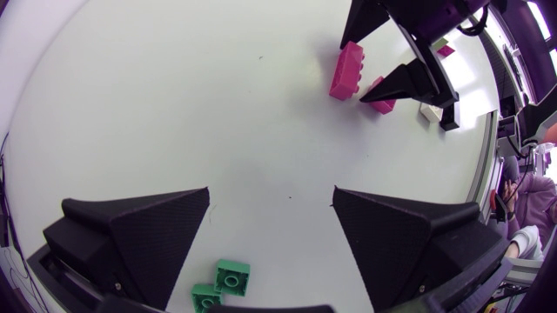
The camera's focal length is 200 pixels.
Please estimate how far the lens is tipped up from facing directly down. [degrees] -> 8
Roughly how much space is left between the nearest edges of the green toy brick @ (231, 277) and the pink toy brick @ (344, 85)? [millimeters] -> 193
